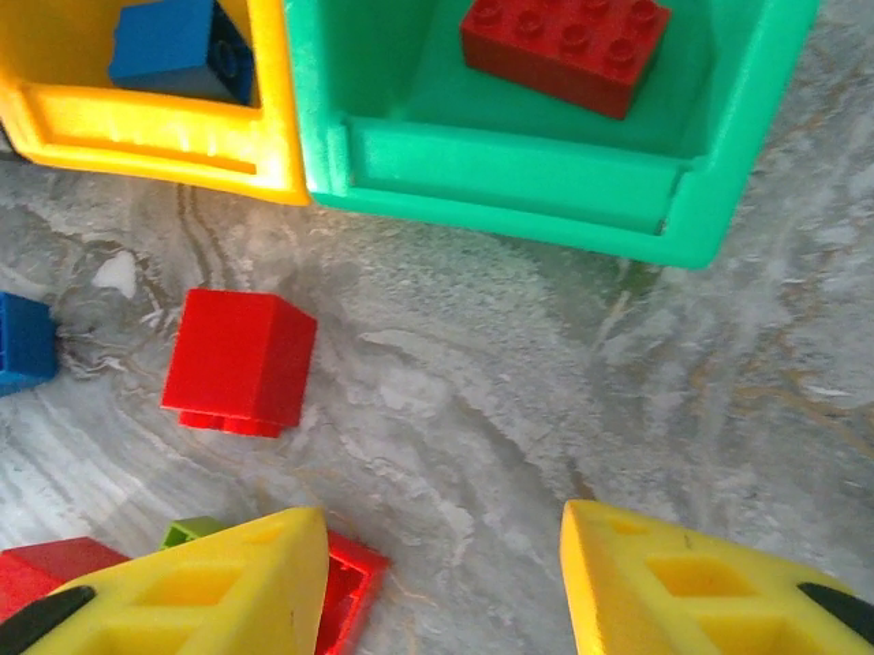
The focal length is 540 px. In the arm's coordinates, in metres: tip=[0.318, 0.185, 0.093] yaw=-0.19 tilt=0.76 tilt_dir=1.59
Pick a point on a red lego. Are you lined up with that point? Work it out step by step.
Red lego: at (238, 374)
Going straight down, the gripper lands at: (492, 513)
Error right in the picture ~ -0.070 m
Error up in the picture ~ 0.041 m
Picture right, in the arm's axes = (cos(yaw), sin(yaw)) = (cos(-0.19), sin(-0.19)) = (0.982, -0.189)
Picture up, in the arm's axes = (-sin(yaw), cos(yaw)) = (0.189, 0.982)
Move = error right * picture right + error up * picture up = -0.070 * (0.982, -0.189) + 0.041 * (0.189, 0.982) = (-0.061, 0.053) m
Target = tip + move = (0.318, 0.185) + (-0.061, 0.053) = (0.257, 0.238) m
Length of the move = sqrt((-0.061)**2 + 0.053**2) = 0.081 m
Lined up (within 0.02 m)? 0.081 >= 0.02, so no
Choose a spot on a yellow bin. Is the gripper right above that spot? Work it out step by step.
Yellow bin: at (64, 116)
Going straight down, the gripper lands at: (492, 513)
Error right in the picture ~ -0.137 m
Error up in the picture ~ 0.132 m
Picture right, in the arm's axes = (cos(yaw), sin(yaw)) = (cos(-0.19), sin(-0.19)) = (0.982, -0.189)
Picture up, in the arm's axes = (-sin(yaw), cos(yaw)) = (0.189, 0.982)
Move = error right * picture right + error up * picture up = -0.137 * (0.982, -0.189) + 0.132 * (0.189, 0.982) = (-0.110, 0.156) m
Target = tip + move = (0.318, 0.185) + (-0.110, 0.156) = (0.208, 0.341) m
Length of the move = sqrt((-0.110)**2 + 0.156**2) = 0.191 m
Lined up (within 0.02 m)? 0.191 >= 0.02, so no
